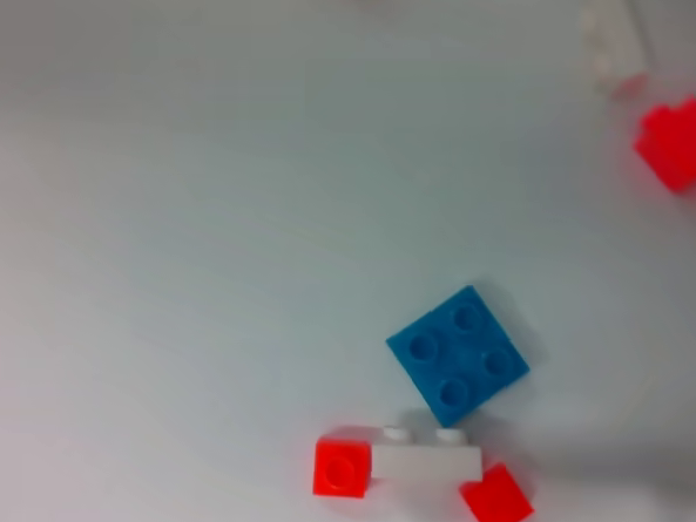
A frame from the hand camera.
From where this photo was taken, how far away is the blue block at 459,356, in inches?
8.2 inches.
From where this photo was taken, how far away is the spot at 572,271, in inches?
8.5 inches.
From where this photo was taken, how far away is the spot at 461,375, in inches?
8.1 inches.
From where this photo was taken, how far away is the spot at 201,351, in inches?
8.6 inches.
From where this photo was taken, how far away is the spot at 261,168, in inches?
8.8 inches.
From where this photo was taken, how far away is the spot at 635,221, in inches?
8.6 inches.
